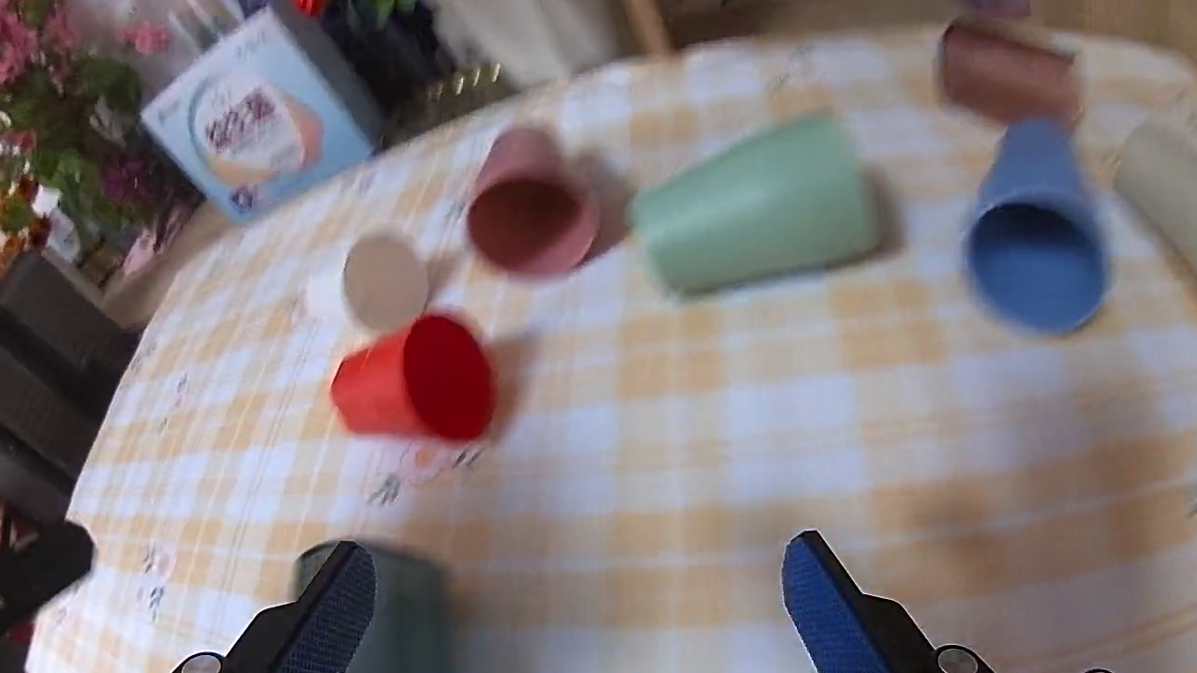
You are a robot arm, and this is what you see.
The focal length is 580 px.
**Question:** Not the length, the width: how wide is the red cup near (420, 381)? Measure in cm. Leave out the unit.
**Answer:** 5.7

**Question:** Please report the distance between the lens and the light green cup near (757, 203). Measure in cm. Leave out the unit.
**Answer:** 23.2

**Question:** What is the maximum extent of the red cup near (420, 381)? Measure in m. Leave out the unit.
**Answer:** 0.084

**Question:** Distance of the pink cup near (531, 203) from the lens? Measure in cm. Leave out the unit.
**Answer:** 34.2

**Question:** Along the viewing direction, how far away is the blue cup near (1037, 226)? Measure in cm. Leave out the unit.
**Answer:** 20.1

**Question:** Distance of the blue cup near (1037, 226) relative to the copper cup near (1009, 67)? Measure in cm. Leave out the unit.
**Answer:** 12.9

